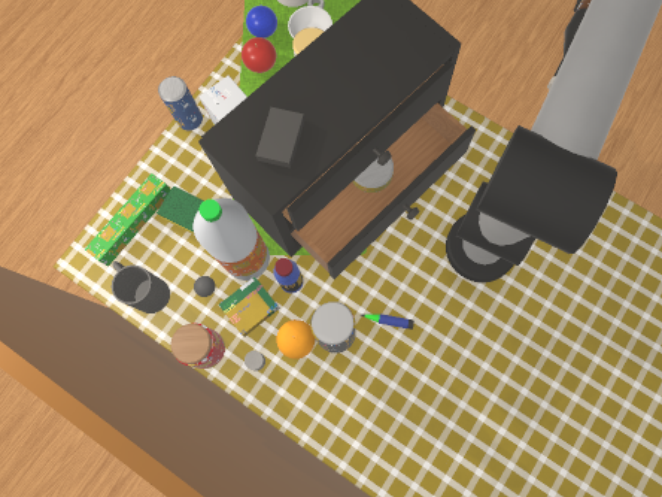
Operator: Please give distance of the mug @ (136, 287) from the sponge @ (181, 209).
Robot: 0.168 meters
Operator: What depth does the camera see the sponge @ (181, 209) at?
Robot: 1.182 meters
Operator: I'm trying to tell which is farther from the camera, the mug @ (136, 287) or the jar @ (334, 327).
Robot: The mug
Operator: distance camera point (203, 341)
Robot: 1.042 meters
Operator: Which is nearest the camera out of point (601, 132) and point (105, 257)?
Robot: Point (601, 132)
